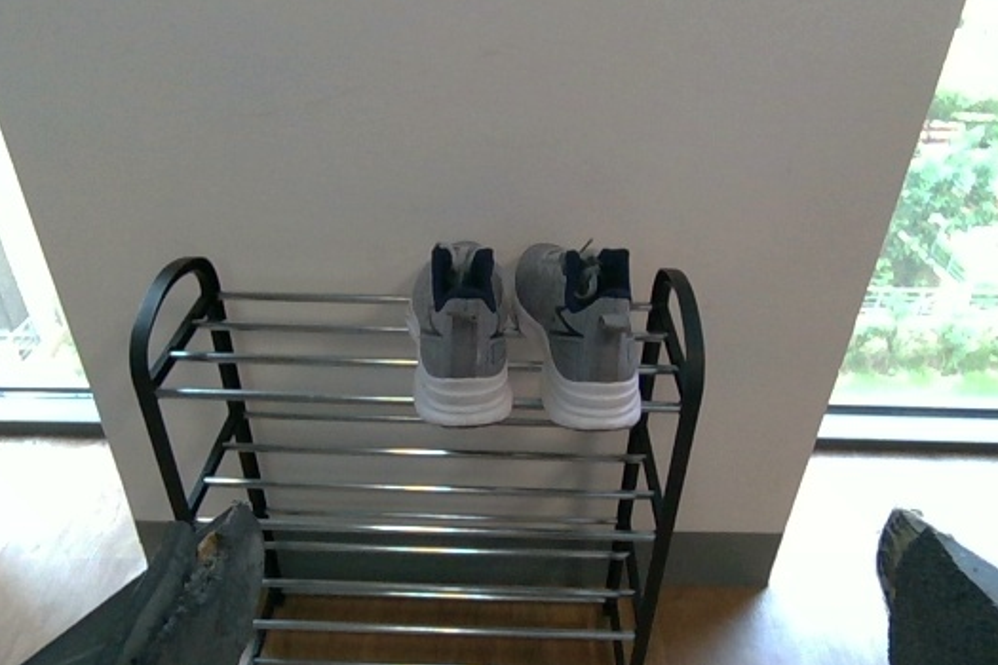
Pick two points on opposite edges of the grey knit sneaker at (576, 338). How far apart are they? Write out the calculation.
Physical size ≈ 14.6 cm
Edges: (569, 251), (584, 429)
Size in pixels = √((584 − 569)² + (429 − 251)²) = 179 px
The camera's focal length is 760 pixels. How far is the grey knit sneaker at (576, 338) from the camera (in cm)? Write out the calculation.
Distance = focal length × physical size / size in pixels = 760 × 14.6 / 179 = 62.0 cm
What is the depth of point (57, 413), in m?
1.517
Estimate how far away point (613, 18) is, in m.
0.613
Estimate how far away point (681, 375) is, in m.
0.633
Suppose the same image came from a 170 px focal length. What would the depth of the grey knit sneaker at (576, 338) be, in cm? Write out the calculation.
Distance = focal length × physical size / size in pixels = 170 × 14.6 / 179 = 13.9 cm
